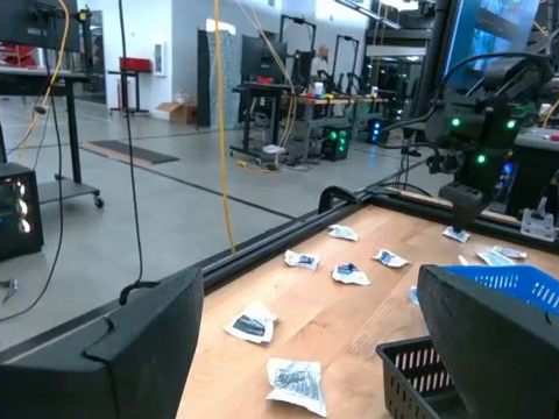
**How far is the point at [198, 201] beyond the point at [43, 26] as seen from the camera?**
The gap is 86.3cm.

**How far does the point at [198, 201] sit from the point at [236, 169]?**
About 94.7cm.

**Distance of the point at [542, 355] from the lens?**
Roughly 6.3cm.

